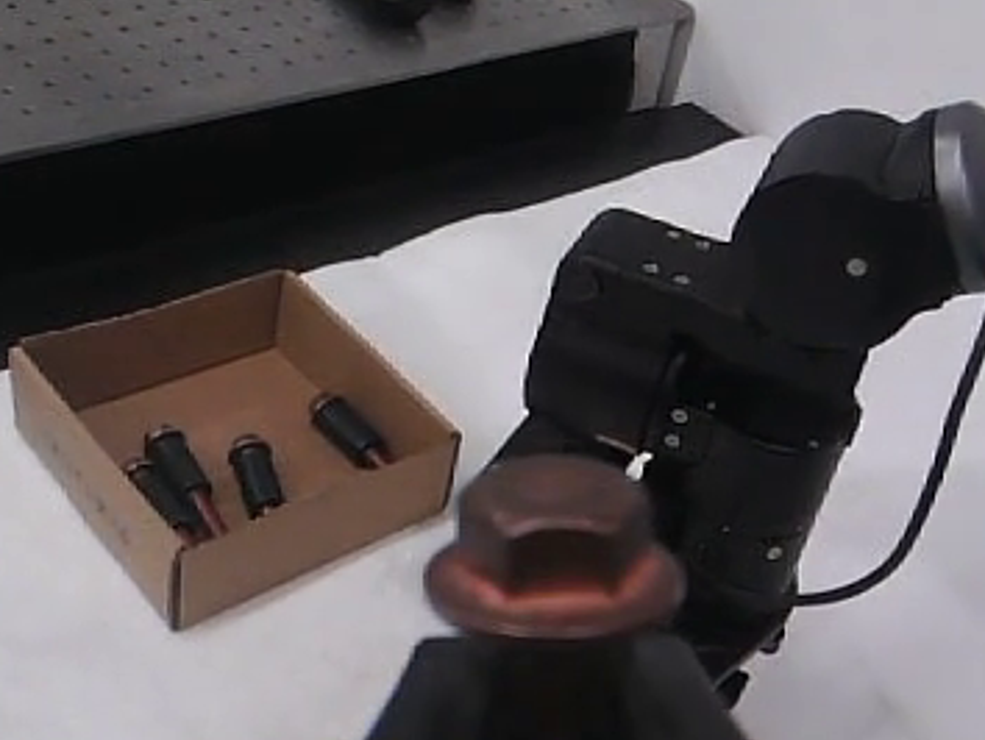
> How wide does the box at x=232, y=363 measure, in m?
0.158 metres.
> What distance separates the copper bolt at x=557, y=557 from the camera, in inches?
4.0 inches.
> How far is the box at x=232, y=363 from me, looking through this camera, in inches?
28.7 inches.
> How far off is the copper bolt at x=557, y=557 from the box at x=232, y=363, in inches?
25.5 inches.
